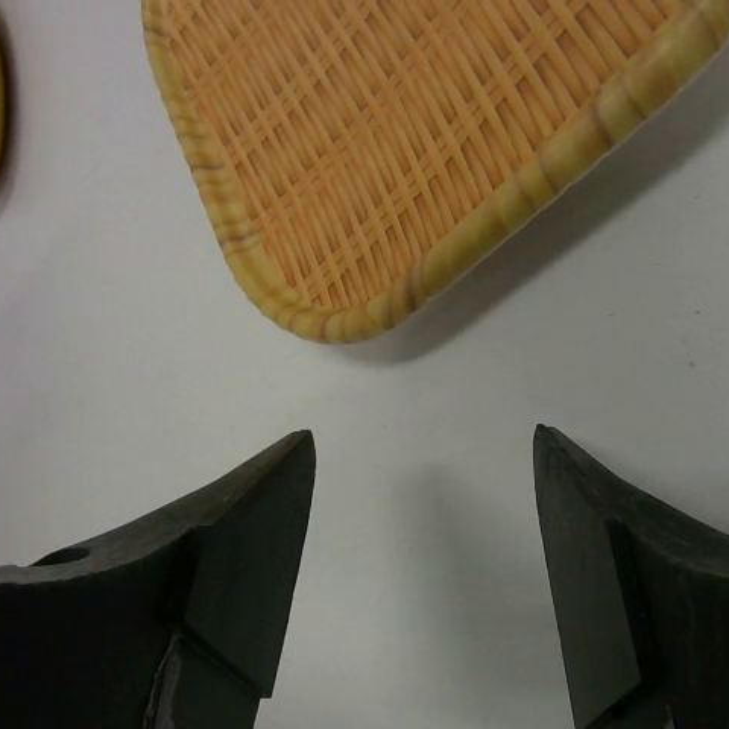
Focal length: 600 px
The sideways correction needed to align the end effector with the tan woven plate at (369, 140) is 0.017m to the left.
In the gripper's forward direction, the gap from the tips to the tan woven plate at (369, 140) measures 0.085m.
